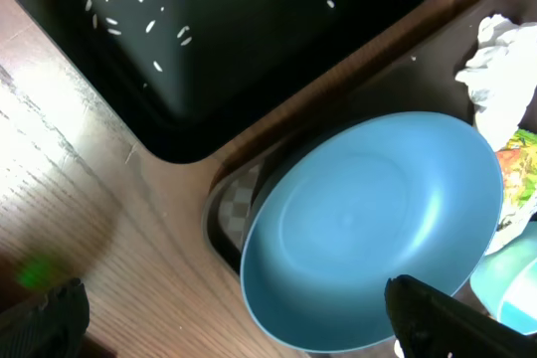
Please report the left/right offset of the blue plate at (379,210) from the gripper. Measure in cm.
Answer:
right 12.1
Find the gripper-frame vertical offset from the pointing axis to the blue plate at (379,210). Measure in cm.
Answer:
down 7.0
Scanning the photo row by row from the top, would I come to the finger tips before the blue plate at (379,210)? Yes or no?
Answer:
No
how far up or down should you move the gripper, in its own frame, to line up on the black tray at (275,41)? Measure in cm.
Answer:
up 6.2
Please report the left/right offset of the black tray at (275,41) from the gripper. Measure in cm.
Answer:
right 2.5
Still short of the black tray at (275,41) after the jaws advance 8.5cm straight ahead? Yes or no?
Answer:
Yes
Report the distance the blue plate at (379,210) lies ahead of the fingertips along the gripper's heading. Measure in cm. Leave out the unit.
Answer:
16.2
